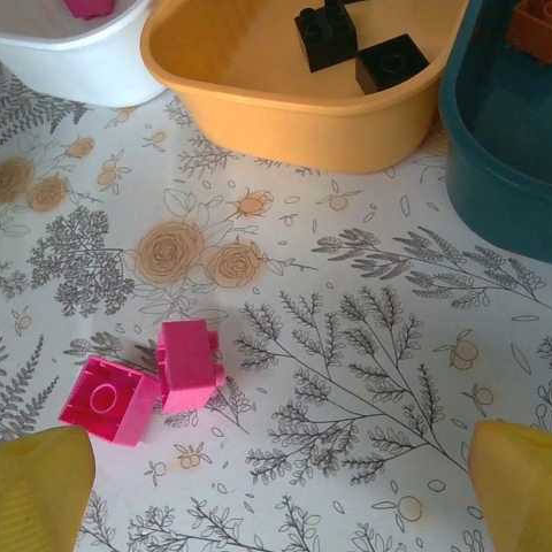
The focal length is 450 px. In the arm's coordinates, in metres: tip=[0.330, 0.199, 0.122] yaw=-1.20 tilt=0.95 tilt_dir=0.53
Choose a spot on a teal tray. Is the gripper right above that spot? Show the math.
Teal tray: pixel (526, 196)
Where the gripper would land: (334, 481)
Error right in the image ≈ 0.079 m
Error up in the image ≈ 0.081 m
Image right, in the arm's axes = (cos(yaw), sin(yaw)) = (cos(-1.20), sin(-1.20)) = (0.362, -0.932)
Image up, in the arm's axes = (-sin(yaw), cos(yaw)) = (0.932, 0.362)
Move = error right × image right + error up × image up = 0.079 × (0.362, -0.932) + 0.081 × (0.932, 0.362) = (0.104, -0.044) m
Goal = tip + move = (0.330, 0.199) + (0.104, -0.044) = (0.434, 0.155) m
Distance to move = √(0.104² + (-0.044)²) = 0.113 m
Lined up (within 0.02 m)? 0.113 ≥ 0.02, so no
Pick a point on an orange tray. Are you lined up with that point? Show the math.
Orange tray: pixel (284, 115)
Where the gripper would land: (334, 481)
Error right in the image ≈ -0.005 m
Error up in the image ≈ 0.148 m
Image right, in the arm's axes = (cos(yaw), sin(yaw)) = (cos(-1.20), sin(-1.20)) = (0.362, -0.932)
Image up, in the arm's axes = (-sin(yaw), cos(yaw)) = (0.932, 0.362)
Move = error right × image right + error up × image up = -0.005 × (0.362, -0.932) + 0.148 × (0.932, 0.362) = (0.136, 0.058) m
Goal = tip + move = (0.330, 0.199) + (0.136, 0.058) = (0.466, 0.257) m
Distance to move = √(0.136² + 0.058²) = 0.148 m
Lined up (within 0.02 m)? 0.148 ≥ 0.02, so no
